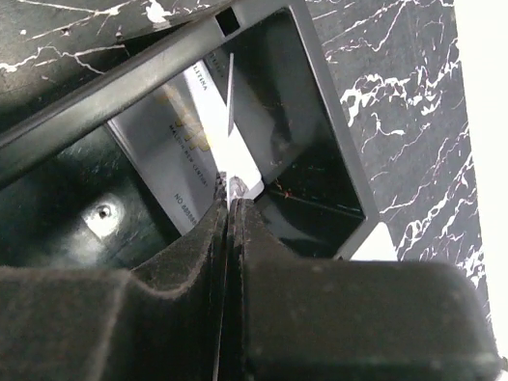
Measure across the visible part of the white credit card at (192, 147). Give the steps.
True size: about 4.9 cm
Edge pixels: (140, 174), (226, 130)
Size in the image = sqrt((226 - 140)^2 + (174 - 130)^2) = 97 px
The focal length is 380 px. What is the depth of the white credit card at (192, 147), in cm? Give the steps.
Distance from the camera = focal length * true size / size in the image = 380 * 4.9 / 97 = 19.2 cm
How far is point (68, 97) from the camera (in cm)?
9.2
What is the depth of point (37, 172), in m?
0.157
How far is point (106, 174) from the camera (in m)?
0.174
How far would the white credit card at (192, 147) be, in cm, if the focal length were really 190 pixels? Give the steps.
Distance from the camera = focal length * true size / size in the image = 190 * 4.9 / 97 = 9.6 cm
